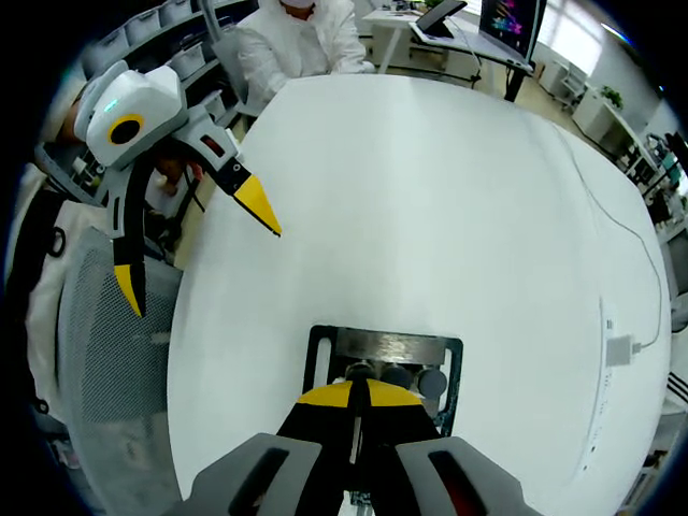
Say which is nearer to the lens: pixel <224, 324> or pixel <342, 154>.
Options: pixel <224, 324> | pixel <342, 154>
pixel <224, 324>
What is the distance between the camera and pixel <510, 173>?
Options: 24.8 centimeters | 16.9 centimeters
24.8 centimeters
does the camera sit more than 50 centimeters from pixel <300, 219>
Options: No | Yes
No
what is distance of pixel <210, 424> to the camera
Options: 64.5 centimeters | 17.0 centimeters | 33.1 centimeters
17.0 centimeters
